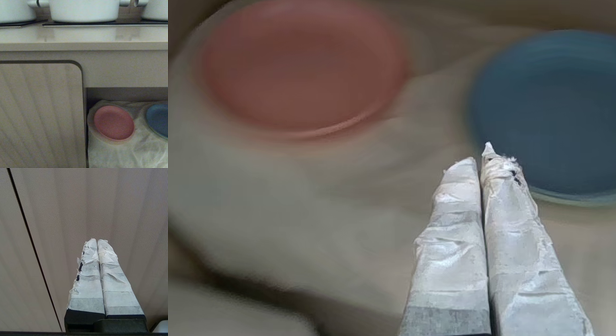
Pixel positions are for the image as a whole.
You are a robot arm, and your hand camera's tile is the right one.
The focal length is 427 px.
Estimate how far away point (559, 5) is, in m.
0.488
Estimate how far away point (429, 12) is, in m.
0.503
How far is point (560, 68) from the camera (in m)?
0.409
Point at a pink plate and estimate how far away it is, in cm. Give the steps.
Pixel: (303, 61)
Edges: (199, 70), (409, 63)
Span in pixels = √((409 - 199)² + (70 - 63)²) = 210 px
True span ≈ 19.3 cm
Depth = focal length · true span / span in pixels = 427 · 19.3 / 210 = 39.2 cm
